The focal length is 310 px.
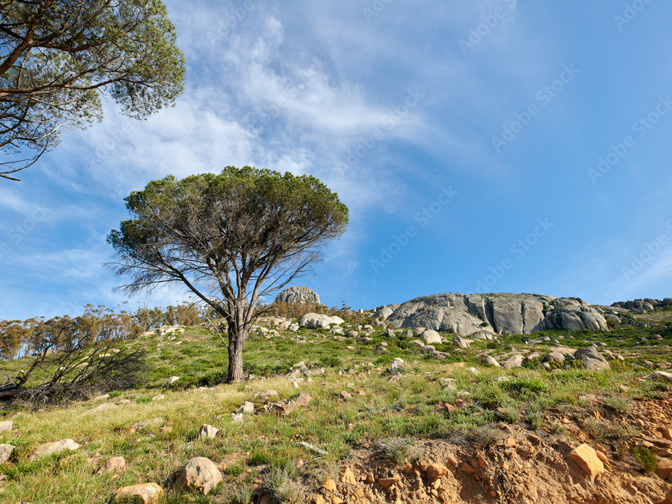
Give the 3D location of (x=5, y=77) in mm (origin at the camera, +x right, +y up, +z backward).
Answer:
(-7777, 4101, -6973)

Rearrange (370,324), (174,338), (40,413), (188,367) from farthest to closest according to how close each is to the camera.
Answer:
(370,324)
(174,338)
(188,367)
(40,413)

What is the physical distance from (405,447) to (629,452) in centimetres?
317

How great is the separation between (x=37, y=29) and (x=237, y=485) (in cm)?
920

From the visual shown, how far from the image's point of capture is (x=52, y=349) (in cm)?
1176

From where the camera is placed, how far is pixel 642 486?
4.00 metres

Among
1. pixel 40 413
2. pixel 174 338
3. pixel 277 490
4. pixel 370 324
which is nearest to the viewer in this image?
pixel 277 490

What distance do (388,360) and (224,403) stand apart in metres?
11.4

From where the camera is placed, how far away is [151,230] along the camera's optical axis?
13.2 meters

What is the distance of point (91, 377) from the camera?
11.0 meters

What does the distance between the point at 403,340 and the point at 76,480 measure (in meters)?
24.0

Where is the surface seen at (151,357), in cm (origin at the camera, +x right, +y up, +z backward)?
(-1140, -647, -1852)

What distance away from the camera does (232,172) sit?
13.8 meters

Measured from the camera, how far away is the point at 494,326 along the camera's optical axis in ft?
154

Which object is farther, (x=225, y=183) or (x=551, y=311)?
(x=551, y=311)

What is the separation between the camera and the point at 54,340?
32.7 feet

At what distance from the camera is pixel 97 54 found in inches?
264

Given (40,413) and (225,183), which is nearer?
(40,413)

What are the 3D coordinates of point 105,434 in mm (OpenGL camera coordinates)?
(-4486, -3550, -5811)

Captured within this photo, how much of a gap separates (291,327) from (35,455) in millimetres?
24935

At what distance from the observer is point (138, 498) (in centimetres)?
365

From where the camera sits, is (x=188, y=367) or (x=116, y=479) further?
(x=188, y=367)

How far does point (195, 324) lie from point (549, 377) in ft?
107
